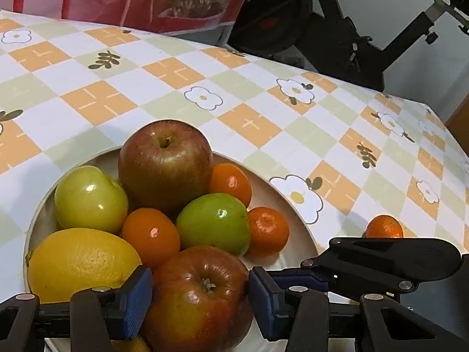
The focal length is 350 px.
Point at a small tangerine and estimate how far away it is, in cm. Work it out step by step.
Location: (268, 231)
Endpoints: (268, 207), (268, 257)
Span in pixels = 257 - 207 = 50 px
Actual span: about 3.5 cm
Depth = focal length * actual span / span in pixels = 350 * 3.5 / 50 = 24.5 cm
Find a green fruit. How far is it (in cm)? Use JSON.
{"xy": [213, 222], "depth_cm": 20.7}
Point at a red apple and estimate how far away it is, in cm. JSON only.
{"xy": [199, 306], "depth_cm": 14.2}
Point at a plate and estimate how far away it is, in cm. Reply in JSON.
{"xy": [297, 250], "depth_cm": 25.0}
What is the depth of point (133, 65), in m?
0.376
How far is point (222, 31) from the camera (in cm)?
129.5
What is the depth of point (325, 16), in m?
1.152
